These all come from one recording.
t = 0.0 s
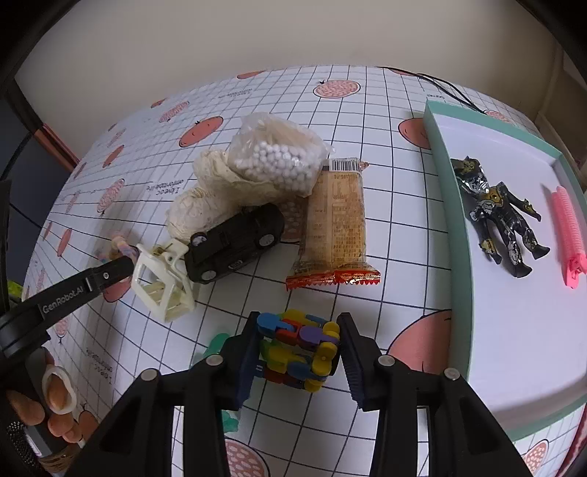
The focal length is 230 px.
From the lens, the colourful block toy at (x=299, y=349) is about 4 inches away.
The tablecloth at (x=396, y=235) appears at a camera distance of 6 inches.
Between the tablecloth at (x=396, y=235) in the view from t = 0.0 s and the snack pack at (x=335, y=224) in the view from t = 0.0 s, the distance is 2 inches.
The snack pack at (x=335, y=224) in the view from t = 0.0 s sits 5 inches from the camera.
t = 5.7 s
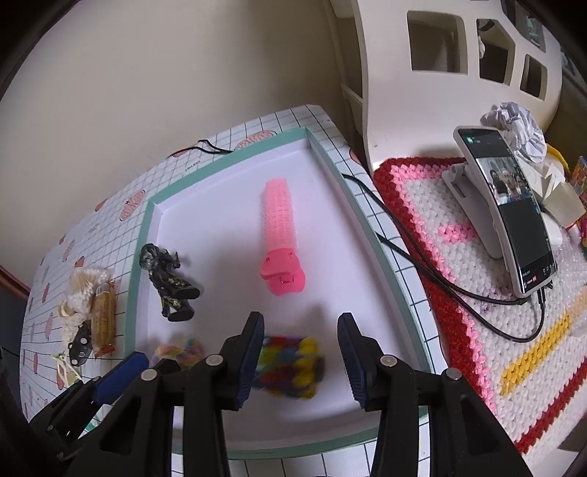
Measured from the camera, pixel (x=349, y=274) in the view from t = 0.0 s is 5 inches away.
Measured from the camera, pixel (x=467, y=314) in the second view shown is 5 inches away.
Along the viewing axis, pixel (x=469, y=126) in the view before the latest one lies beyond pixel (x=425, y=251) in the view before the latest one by 1 inch.
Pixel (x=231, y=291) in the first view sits 6 inches from the camera.
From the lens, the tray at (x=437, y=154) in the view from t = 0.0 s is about 6 inches away.
